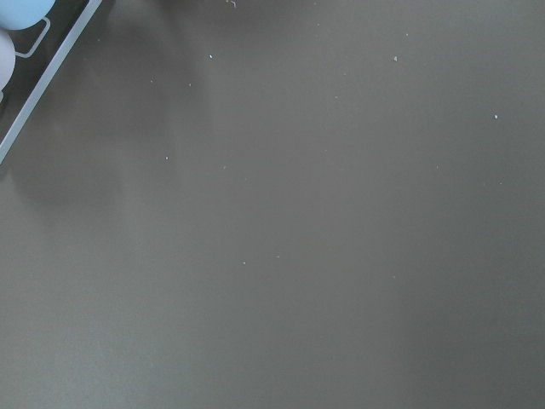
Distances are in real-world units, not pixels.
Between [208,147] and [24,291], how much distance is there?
9.97 inches

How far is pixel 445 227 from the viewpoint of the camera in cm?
40.2

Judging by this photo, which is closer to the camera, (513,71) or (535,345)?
(513,71)

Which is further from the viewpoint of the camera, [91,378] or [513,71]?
[91,378]

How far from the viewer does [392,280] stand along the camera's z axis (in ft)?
1.342

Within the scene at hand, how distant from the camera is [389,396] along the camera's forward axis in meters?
0.422

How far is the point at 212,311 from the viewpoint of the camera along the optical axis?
1.376 feet

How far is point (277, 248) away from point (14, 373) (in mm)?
323

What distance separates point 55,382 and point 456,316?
438 mm

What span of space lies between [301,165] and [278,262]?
0.103m

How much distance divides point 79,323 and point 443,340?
1.268ft

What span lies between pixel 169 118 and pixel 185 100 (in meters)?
0.024

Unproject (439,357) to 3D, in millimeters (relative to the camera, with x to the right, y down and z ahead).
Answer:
(175, 158, 416)

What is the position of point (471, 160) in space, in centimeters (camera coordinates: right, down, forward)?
(19.8, -4.6, 39.4)

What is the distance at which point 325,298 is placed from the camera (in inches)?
16.28

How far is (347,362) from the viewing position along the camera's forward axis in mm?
420

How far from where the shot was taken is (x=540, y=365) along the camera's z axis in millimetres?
413

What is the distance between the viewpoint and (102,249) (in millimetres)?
417

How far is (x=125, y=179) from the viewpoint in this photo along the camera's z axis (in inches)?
16.08

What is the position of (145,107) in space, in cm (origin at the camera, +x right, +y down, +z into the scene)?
(-12.9, -10.0, 40.1)

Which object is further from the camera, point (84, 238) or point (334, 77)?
point (84, 238)
